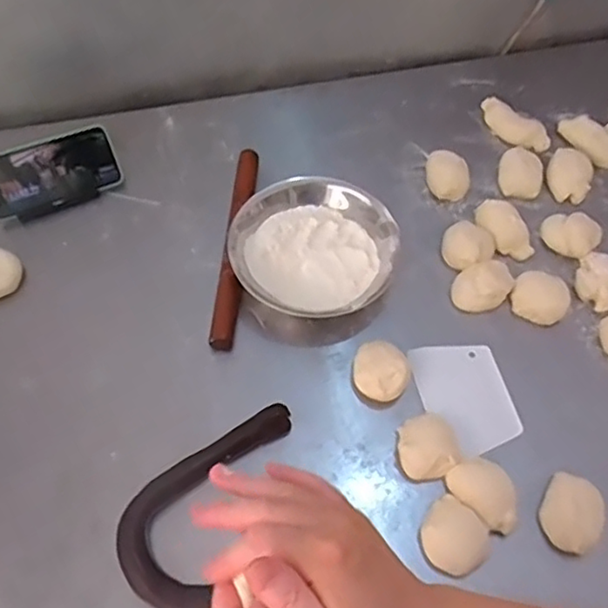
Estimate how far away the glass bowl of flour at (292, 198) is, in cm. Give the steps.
Edges: (226, 246), (399, 246)
Physical size ≈ 19.9 cm
Size in pixels = 399 − 226 = 173 px
Focal length ≈ 640 px
Depth = focal length × physical size ÷ size in pixels = 640 × 19.9 ÷ 173 = 73.6 cm
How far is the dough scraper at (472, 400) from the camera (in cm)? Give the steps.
Edges: (433, 346), (479, 455)
Physical size ≈ 12.8 cm
Size in pixels = √((479 − 433)² + (455 − 346)²) = 118 px
Depth = focal length × physical size ÷ size in pixels = 640 × 12.8 ÷ 118 = 69.4 cm
